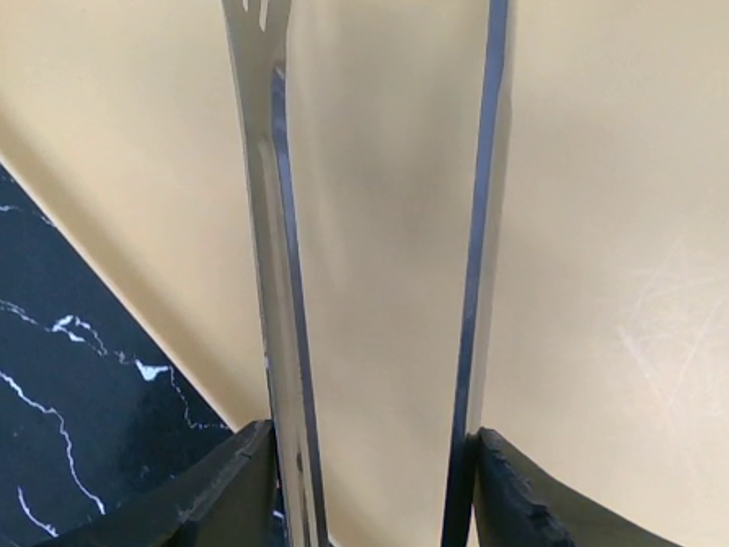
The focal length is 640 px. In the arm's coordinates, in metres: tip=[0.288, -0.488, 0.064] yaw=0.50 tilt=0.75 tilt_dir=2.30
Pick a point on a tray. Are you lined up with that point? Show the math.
Tray: at (698, 340)
Where the gripper would land, going straight down: (406, 408)
Gap right in the image ≈ 0.080 m
Gap up in the image ≈ 0.023 m
Image right, in the arm's axes = (cos(yaw), sin(yaw)) = (cos(0.50), sin(0.50)) = (0.878, 0.479)
Image up, in the arm's axes = (-sin(yaw), cos(yaw)) = (-0.479, 0.878)
Move = gap right * image right + gap up * image up = 0.080 * (0.878, 0.479) + 0.023 * (-0.479, 0.878) = (0.059, 0.059) m
New position = tip + move = (0.288, -0.488) + (0.059, 0.059) = (0.347, -0.429) m
Distance to move = sqrt(0.059^2 + 0.059^2) = 0.083 m
Lined up (within 0.02 m)? 0.083 >= 0.02, so no
